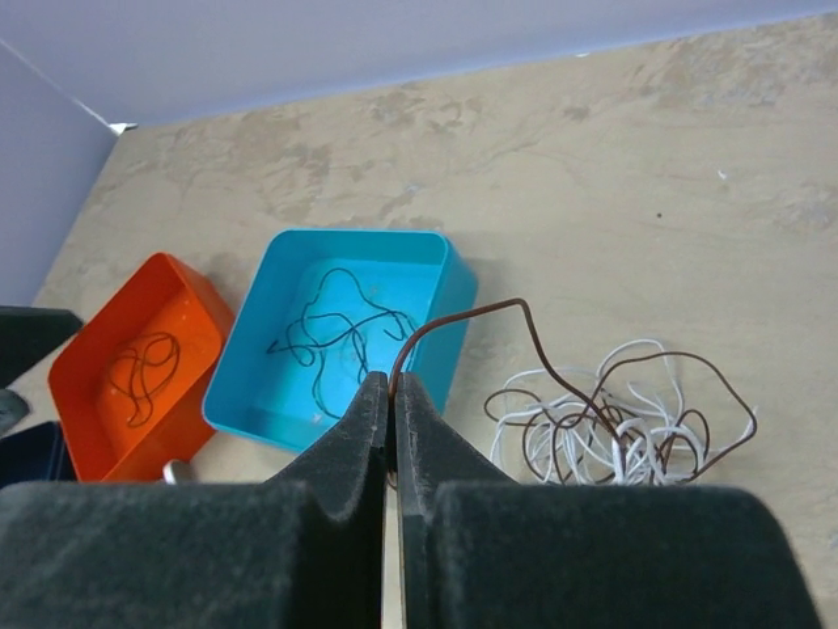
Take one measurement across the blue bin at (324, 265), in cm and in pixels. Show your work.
Real size ≈ 22.9 cm
Edge pixels: (204, 417), (419, 232)
Apparent size = √((419 - 204)² + (417 - 232)²) = 284 px
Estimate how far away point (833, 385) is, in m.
0.326
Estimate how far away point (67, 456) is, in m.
0.549
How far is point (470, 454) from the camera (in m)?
0.090
